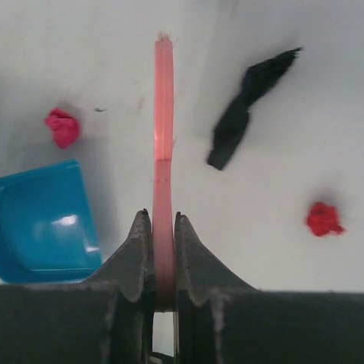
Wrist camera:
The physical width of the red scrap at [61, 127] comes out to 3.1 cm.
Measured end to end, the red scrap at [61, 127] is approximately 4.3 cm.
